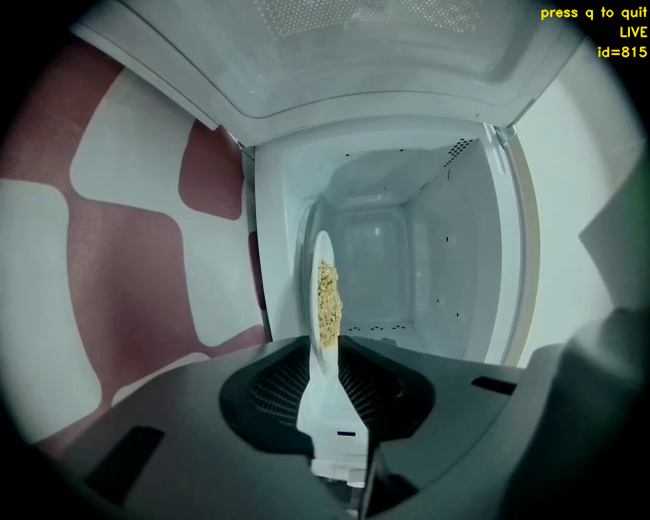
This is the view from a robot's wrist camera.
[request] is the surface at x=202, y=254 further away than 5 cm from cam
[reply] Yes.
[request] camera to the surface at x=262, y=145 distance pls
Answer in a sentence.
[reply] I'd estimate 11.0 cm.
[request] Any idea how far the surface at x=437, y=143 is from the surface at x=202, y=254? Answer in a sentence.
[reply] It comes to 20.6 cm.
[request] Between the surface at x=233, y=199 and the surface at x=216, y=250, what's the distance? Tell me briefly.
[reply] 4.5 cm
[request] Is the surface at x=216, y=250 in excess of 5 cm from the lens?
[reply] Yes.
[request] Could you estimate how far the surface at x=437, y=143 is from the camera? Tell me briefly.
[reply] Estimated at 10.1 cm.
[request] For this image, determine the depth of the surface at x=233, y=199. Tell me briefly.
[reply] Close to 10.7 cm.
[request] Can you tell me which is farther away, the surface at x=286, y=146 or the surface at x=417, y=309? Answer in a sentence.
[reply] I'd go with the surface at x=417, y=309.
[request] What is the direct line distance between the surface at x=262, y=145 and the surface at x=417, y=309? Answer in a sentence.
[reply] It comes to 37.7 cm.
